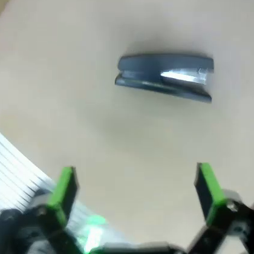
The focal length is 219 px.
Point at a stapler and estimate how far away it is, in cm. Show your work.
Pixel: (164, 78)
Edge pixels: (162, 92), (170, 52)
Apparent size = √((170 − 162)² + (92 − 52)²) = 41 px
True size ≈ 4.9 cm
Distance from the camera = focal length × true size ÷ apparent size = 219 × 4.9 ÷ 41 = 26.2 cm
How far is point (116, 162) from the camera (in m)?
0.324
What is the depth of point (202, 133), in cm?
29.6
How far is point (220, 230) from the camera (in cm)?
8.3
